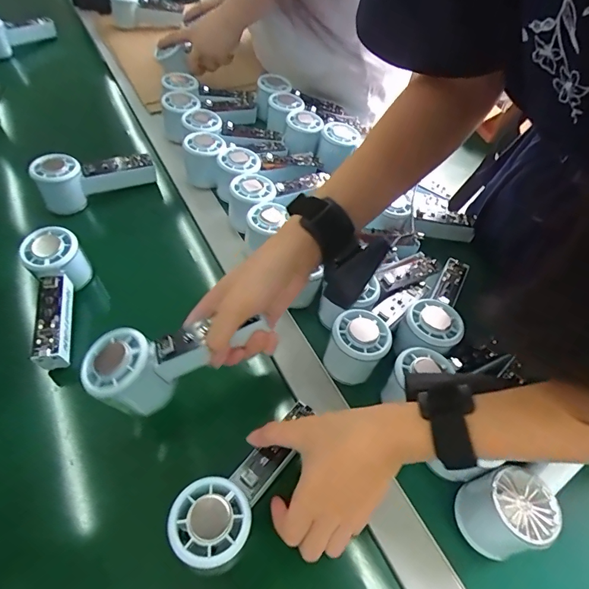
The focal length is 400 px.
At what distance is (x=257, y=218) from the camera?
0.477 m

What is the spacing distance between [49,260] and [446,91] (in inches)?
16.44

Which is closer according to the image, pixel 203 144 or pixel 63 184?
pixel 63 184

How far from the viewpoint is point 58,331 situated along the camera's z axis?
15.78 inches

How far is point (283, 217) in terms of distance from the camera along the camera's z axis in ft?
1.583

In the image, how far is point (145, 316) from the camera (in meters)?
0.929

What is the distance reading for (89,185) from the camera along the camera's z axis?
1.728 ft

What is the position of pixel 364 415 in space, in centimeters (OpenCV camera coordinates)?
(5.3, 9.0, 30.0)

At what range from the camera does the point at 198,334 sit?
0.336 metres

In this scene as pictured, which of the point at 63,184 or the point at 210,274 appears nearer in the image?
the point at 63,184

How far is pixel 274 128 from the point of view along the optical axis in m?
0.635

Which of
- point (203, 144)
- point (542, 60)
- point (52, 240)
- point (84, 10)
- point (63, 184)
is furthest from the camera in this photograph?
point (84, 10)

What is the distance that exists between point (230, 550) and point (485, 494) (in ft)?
0.654

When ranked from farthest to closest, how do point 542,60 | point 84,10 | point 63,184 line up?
1. point 84,10
2. point 63,184
3. point 542,60

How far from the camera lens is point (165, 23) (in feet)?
3.330

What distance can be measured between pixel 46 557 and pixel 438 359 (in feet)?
2.765

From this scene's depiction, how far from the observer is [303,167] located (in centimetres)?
58.0

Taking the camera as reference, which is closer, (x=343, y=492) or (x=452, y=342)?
(x=343, y=492)

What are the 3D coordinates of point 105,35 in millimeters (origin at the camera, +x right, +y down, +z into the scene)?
(-416, -568, 884)

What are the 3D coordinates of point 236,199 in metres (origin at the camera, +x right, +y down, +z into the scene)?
(-0.072, -0.117, 0.497)

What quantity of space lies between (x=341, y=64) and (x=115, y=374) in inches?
23.17

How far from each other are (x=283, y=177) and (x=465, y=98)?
0.268m

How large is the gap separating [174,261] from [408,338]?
2.203 feet
